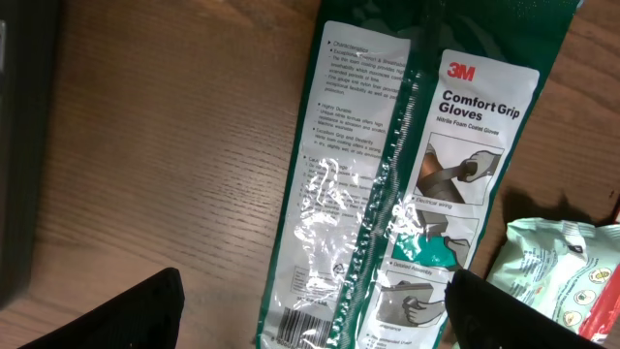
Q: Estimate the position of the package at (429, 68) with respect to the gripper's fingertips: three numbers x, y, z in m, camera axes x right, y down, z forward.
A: (0.067, -0.094, 0.083)
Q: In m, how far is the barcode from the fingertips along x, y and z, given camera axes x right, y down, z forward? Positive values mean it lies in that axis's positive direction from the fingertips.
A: (-0.006, 0.079, 0.133)
